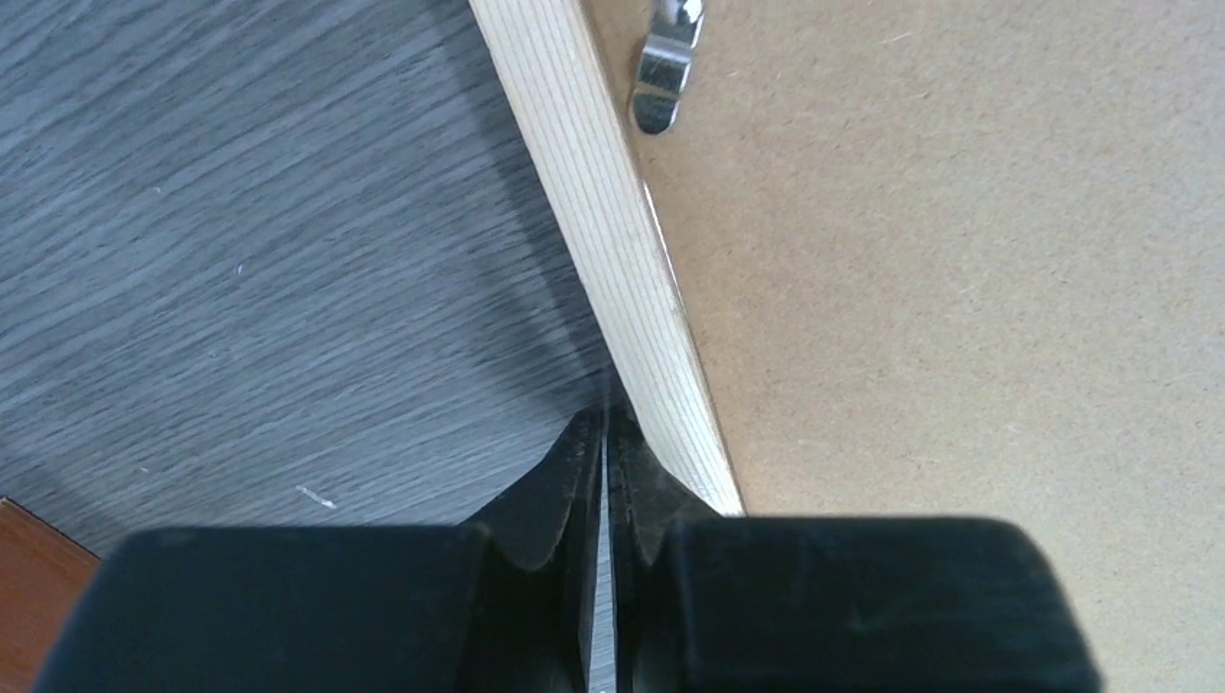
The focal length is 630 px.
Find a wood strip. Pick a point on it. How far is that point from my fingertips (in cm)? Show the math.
Where the fingertips would meet: at (601, 425), depth ≈ 14.9 cm
Wood strip: at (538, 32), depth ≈ 9.6 cm
Forward = object depth - fingertip depth = 9.6 - 14.9 = -5.3 cm
Right of the fingertips ≈ -0.9 cm
Down from the fingertips ≈ -6.7 cm
Total distance = sqrt(forward^2 + right^2 + down^2) = sqrt((-5.3)^2 + (-0.9)^2 + (-6.7)^2) = 8.6 cm
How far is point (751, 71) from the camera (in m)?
0.104
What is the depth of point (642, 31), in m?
0.101
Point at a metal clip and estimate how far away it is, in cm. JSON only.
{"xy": [669, 44], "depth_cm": 10.0}
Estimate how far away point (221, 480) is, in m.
0.154
